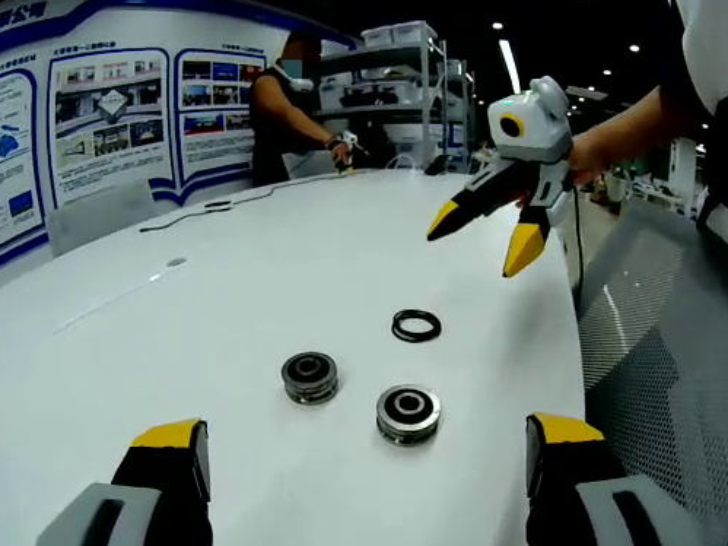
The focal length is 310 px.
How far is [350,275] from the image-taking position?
0.409 meters

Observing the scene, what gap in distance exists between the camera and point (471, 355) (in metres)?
0.250

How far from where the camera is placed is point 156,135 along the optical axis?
1.649m

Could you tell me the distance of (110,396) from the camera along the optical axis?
189 mm

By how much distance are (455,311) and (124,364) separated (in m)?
0.351

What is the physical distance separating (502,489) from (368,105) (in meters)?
2.650

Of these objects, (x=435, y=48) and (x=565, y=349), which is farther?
(x=435, y=48)

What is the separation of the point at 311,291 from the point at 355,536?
0.282 metres

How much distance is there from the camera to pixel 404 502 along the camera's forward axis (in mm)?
134

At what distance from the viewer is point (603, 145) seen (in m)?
0.248

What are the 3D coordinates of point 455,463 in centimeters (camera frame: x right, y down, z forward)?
(5.6, 11.5, 15.5)

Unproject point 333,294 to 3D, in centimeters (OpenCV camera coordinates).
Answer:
(-3.6, 2.5, 36.0)

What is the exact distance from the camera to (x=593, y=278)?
1.102 feet

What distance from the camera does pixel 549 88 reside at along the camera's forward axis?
0.204m

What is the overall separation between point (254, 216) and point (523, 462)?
30.15 inches

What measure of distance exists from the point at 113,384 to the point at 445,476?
0.287m

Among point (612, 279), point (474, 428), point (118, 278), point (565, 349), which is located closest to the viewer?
point (474, 428)

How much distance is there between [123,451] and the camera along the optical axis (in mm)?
143

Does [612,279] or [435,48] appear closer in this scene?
[612,279]

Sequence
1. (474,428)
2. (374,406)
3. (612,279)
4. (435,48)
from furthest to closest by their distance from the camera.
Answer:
(435,48) → (612,279) → (374,406) → (474,428)

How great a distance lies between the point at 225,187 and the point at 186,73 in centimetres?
102.2

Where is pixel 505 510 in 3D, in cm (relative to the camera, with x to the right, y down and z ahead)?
(7.8, 13.0, 12.0)
